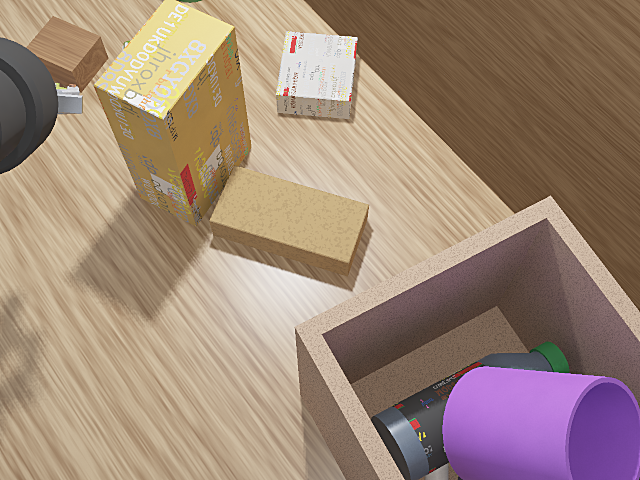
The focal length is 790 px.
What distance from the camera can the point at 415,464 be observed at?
537 millimetres

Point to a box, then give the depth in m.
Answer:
(290, 220), 0.695 m

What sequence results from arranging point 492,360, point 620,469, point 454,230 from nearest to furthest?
1. point 620,469
2. point 492,360
3. point 454,230

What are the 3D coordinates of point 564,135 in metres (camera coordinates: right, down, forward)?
(0.366, -0.157, 1.186)

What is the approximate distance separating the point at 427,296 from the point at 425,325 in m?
0.072

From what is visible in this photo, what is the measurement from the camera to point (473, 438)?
49.3 centimetres

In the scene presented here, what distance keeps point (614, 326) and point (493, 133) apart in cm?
86.5

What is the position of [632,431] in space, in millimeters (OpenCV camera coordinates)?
(193, 118, 489)

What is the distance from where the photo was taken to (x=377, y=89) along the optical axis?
2.603 ft

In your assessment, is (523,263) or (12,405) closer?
(523,263)

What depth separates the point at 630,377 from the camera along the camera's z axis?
1.746 ft

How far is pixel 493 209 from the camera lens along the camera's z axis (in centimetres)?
73.4

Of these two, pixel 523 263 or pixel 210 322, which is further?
pixel 210 322

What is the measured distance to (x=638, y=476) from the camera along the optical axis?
479 mm

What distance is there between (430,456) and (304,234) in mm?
231

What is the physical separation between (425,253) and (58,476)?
0.361 metres

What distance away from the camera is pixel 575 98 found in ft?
3.660

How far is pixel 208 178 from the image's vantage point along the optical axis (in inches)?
27.53
